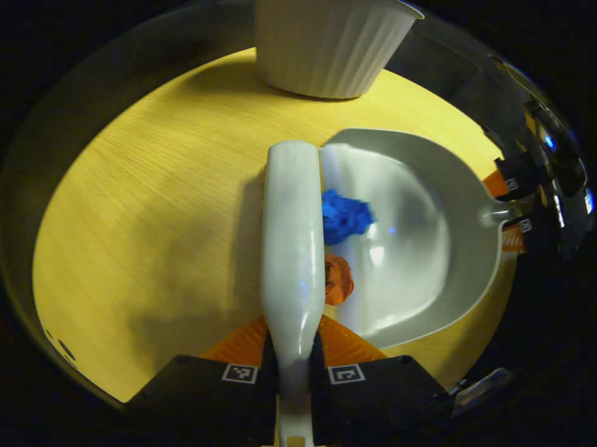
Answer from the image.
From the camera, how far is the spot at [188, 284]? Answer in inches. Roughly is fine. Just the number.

6

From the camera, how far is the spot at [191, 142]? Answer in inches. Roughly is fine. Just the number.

7

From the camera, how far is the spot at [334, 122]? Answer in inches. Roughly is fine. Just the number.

8

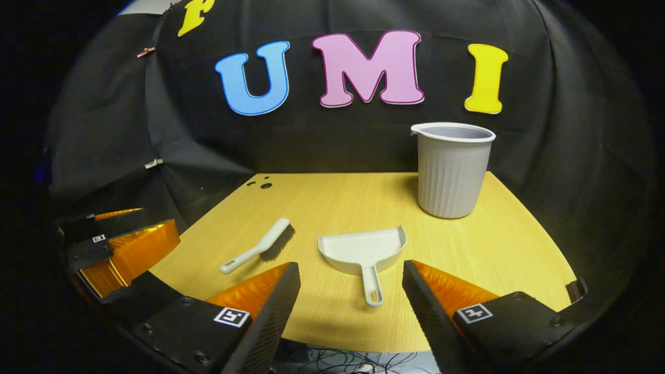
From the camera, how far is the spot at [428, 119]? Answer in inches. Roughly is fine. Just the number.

20

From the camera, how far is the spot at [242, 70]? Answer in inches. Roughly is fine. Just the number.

20

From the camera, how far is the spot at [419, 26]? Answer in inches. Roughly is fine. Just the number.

13

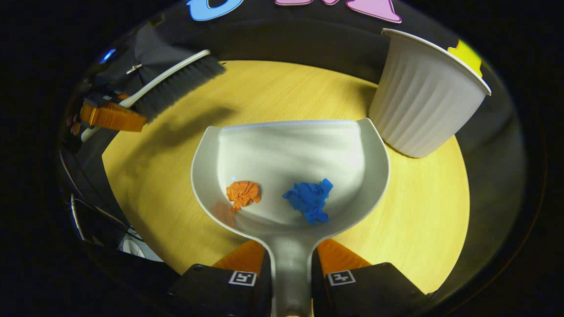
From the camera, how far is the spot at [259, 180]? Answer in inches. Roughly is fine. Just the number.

7

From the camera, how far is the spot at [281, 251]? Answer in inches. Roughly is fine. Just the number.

4

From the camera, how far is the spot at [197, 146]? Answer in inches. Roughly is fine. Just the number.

10

